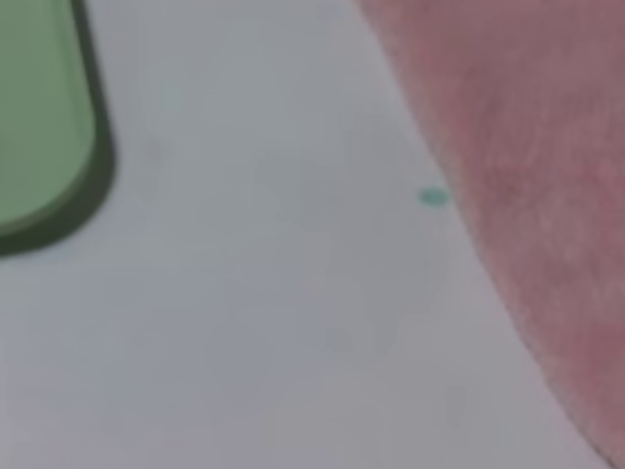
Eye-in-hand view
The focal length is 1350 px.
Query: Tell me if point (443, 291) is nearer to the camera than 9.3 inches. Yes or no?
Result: no
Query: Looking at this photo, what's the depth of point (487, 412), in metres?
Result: 0.379 metres
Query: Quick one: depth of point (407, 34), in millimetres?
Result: 432 millimetres
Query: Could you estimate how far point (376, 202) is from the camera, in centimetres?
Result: 40.8 centimetres
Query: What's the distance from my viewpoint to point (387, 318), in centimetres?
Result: 39.0 centimetres
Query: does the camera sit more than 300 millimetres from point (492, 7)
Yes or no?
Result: yes
